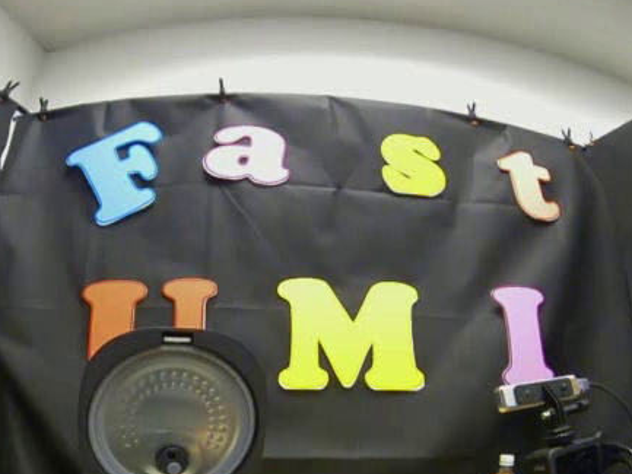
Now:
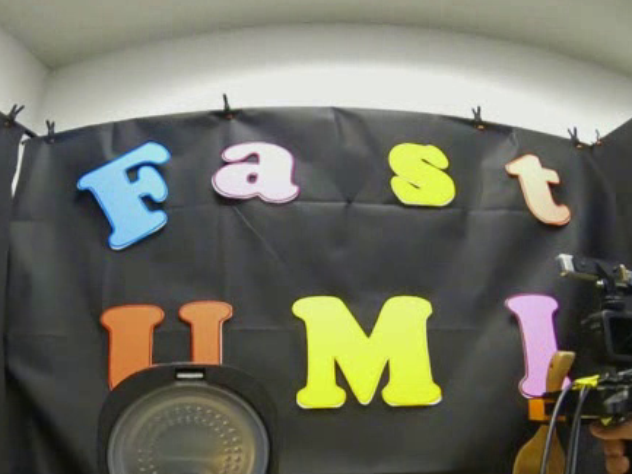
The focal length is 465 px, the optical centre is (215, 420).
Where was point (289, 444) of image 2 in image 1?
[272, 422]
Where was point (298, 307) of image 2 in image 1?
[283, 288]
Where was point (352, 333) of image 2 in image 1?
[337, 316]
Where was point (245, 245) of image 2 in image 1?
[233, 226]
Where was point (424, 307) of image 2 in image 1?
[409, 293]
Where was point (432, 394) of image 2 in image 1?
[416, 380]
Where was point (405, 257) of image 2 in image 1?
[392, 244]
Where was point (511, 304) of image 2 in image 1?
[497, 294]
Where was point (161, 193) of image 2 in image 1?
[150, 171]
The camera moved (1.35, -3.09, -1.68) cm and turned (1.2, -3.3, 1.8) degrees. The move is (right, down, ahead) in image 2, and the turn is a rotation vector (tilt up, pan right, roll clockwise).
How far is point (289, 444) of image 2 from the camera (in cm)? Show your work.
Same point in image 1: (272, 422)
Lens distortion: small
With the camera's turn undone = (272, 422) rotated by (-1.2, 3.3, -1.8) degrees = (300, 430)
Disparity in y = 430 - 444 = -14 px
Pixels from centre = 430 - 420 = 10 px
Depth = (focal length * move down - pixels from centre * move ahead) / disparity = (465 * (-3.09) - 10 * (-1.68)) / (-14) = (-1436.85 - (-16.8)) / (-14) = -1420.05 / (-14) = 101.4 cm
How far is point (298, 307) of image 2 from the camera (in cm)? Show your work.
Same point in image 1: (283, 288)
Lens distortion: too large to triangulate
Estimated depth ~ 104.0 cm
